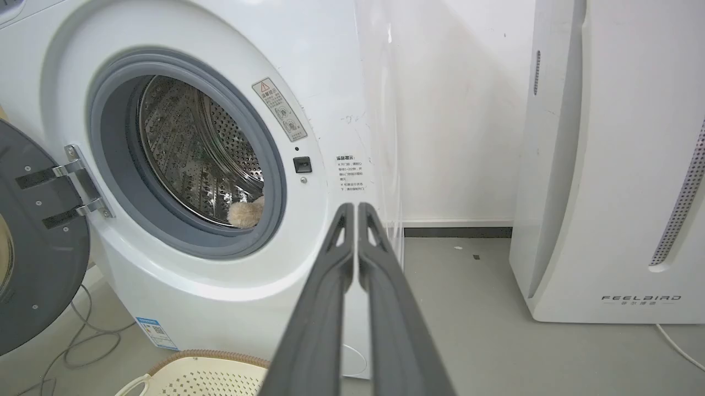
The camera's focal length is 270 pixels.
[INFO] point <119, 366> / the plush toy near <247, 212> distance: 59 centimeters
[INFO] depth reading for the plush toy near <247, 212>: 53 centimeters
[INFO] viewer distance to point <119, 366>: 67 centimeters
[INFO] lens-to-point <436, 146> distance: 80 centimeters
